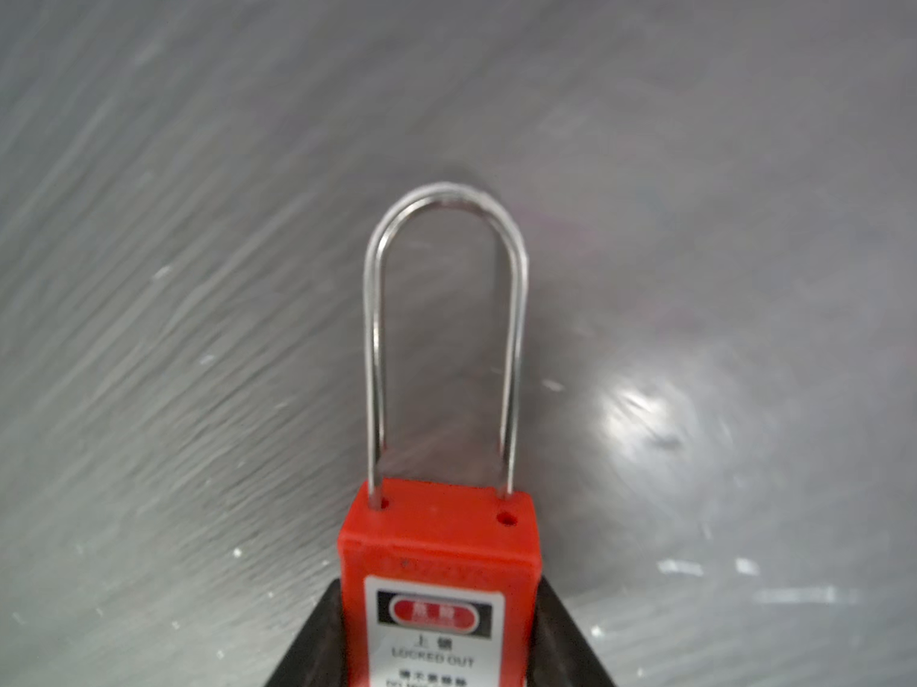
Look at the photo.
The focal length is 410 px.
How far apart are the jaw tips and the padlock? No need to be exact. 3 cm
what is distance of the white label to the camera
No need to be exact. 8 cm
